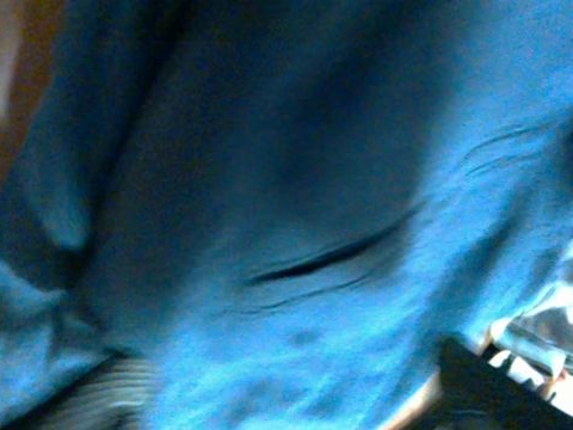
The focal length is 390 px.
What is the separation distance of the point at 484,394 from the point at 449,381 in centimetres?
1.5

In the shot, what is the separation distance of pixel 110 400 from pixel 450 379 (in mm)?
74

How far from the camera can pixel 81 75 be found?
84 millimetres

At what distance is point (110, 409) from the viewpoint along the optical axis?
79mm

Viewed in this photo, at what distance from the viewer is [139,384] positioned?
0.303 ft

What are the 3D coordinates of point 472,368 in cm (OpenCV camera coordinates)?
(3.8, 3.1, 7.8)

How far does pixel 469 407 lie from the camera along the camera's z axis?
7.9cm

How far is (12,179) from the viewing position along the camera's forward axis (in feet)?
0.281

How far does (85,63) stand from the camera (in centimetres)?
8.4

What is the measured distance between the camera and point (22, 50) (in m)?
0.077

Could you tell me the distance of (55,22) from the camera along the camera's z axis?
78 mm

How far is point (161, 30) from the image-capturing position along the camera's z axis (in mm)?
92

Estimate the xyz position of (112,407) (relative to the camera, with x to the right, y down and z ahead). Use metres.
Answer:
(-0.036, 0.040, 0.080)

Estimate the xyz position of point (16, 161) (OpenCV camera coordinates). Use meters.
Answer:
(-0.059, -0.012, 0.084)

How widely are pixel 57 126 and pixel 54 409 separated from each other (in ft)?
0.190
